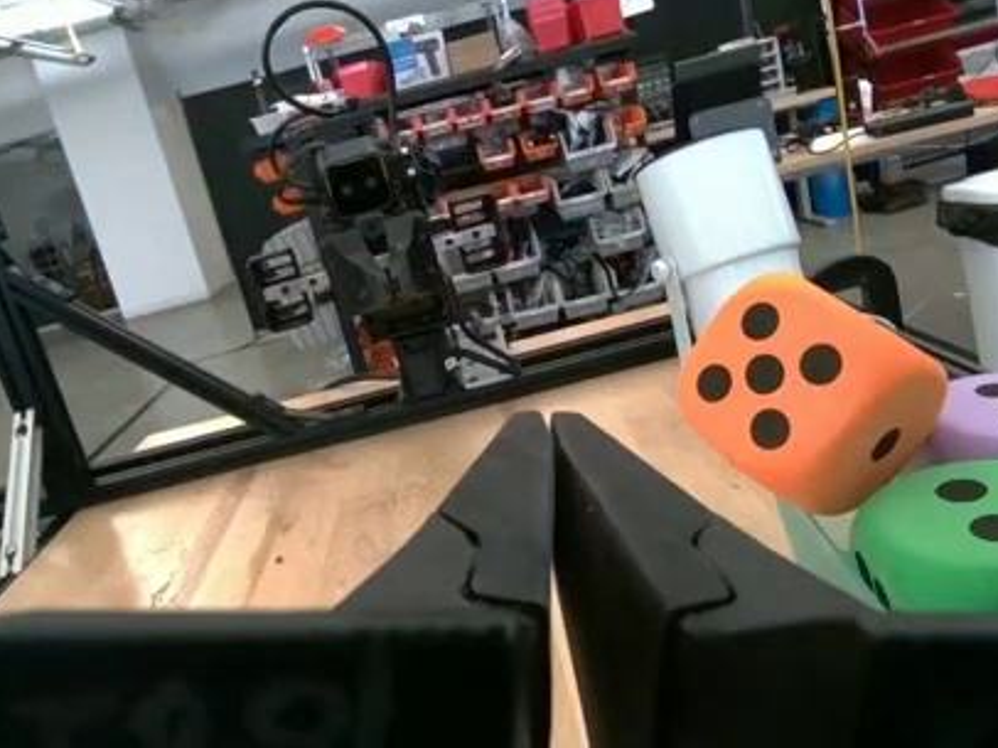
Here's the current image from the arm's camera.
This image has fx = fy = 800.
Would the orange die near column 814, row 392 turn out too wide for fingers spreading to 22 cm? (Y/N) N
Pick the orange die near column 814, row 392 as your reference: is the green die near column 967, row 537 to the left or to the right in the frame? right
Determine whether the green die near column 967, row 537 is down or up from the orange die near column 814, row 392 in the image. down
